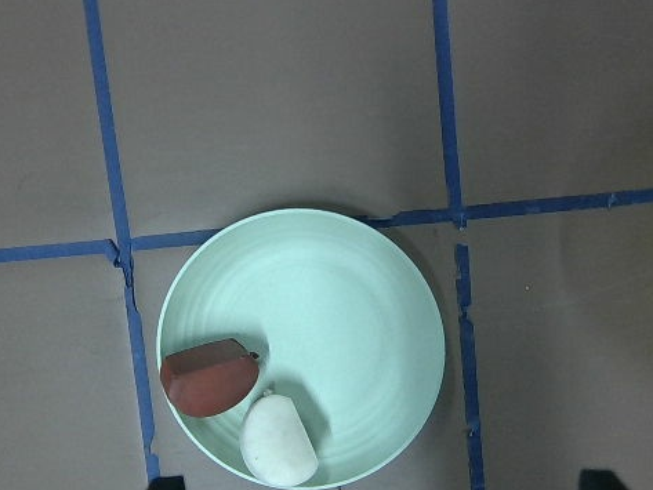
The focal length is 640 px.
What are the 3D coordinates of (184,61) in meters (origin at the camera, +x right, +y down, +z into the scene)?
(-0.100, -0.129, 0.454)

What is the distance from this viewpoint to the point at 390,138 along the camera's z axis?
1.481ft

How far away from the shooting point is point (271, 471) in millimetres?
431

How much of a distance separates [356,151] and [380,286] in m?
0.097

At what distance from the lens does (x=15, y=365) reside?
48.0 cm

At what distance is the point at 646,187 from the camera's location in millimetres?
445

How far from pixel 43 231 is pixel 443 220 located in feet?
0.954

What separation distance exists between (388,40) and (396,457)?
301 mm

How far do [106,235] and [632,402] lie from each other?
40.1cm

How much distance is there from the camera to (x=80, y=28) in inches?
17.92

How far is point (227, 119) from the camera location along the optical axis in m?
0.456

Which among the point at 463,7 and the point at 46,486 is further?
the point at 46,486

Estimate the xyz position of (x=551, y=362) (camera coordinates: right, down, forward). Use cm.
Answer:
(16.3, 8.5, 46.0)

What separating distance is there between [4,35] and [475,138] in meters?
0.341

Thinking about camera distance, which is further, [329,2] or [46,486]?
[46,486]

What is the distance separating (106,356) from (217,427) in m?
0.099

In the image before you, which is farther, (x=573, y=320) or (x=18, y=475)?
(x=18, y=475)

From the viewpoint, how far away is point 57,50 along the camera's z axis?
457 millimetres

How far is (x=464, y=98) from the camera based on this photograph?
17.57 inches

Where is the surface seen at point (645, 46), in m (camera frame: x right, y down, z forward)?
(0.216, -0.135, 0.437)

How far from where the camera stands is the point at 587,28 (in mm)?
438
